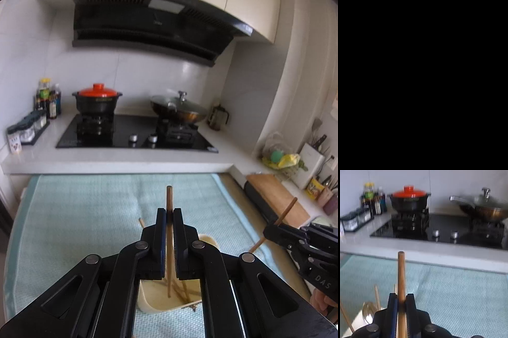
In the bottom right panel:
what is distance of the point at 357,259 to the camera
27 inches.
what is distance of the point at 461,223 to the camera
36 inches.
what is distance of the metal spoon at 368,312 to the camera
12 inches.
